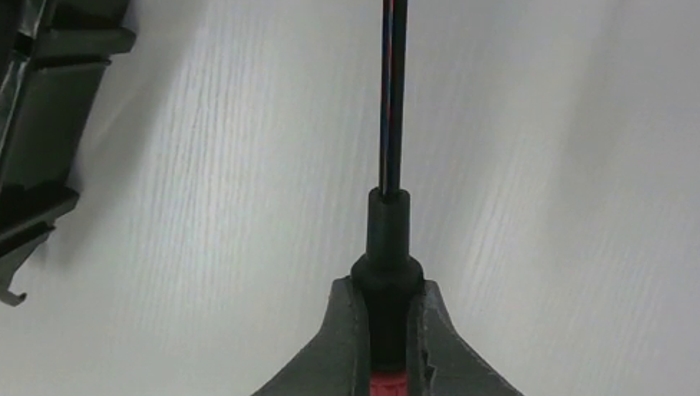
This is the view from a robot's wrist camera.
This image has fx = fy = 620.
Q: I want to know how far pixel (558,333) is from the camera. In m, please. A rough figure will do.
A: 0.32
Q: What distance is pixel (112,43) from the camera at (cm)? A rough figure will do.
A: 29
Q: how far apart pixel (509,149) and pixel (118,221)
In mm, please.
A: 208
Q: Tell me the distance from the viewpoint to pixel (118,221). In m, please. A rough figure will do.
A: 0.34
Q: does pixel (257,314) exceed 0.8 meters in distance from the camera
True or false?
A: false
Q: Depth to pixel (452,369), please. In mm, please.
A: 89
